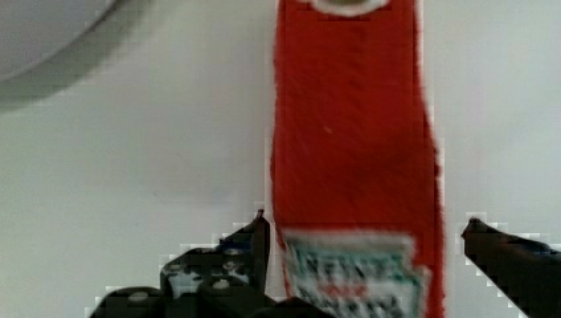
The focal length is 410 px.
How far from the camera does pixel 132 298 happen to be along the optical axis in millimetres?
95

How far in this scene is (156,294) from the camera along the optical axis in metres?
0.097

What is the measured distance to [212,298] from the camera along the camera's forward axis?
96mm

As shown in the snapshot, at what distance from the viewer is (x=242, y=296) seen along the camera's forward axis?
9.6cm
